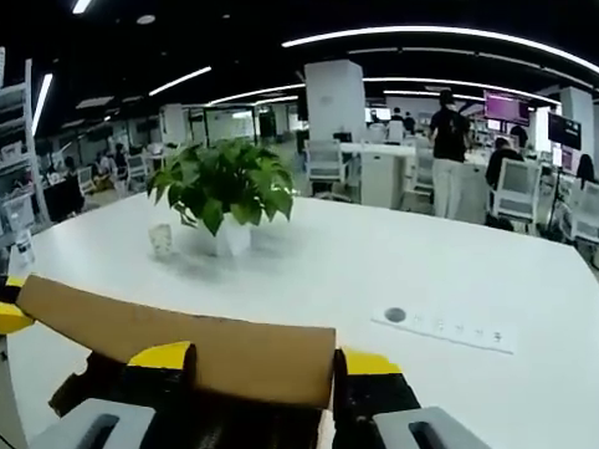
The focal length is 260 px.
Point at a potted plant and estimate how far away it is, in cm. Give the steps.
Pixel: (223, 185)
Endpoints: (190, 147), (252, 223)
Apparent size = √((252 - 190)² + (223 - 147)²) = 98 px
Real size ≈ 23.2 cm
Distance from the camera = focal length · real size / apparent size = 260 · 23.2 / 98 = 61.6 cm
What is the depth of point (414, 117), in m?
5.075
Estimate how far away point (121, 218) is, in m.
1.136
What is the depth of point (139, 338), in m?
0.124
